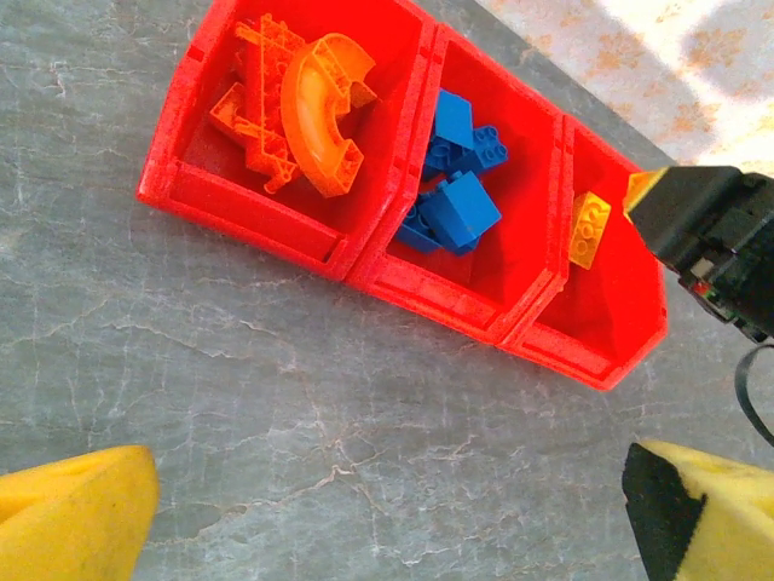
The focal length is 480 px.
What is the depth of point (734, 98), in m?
0.550
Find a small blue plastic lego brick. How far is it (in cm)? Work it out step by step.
Position in the image: (461, 211)
Endpoints: (440, 183), (477, 238)
Size in pixels = √((477 − 440)² + (238 − 183)²) = 66 px
Real size ≈ 4.3 cm
Distance from the camera = focal length × real size / size in pixels = 480 × 4.3 / 66 = 31.3 cm
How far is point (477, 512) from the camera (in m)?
0.324
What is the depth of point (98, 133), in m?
0.263
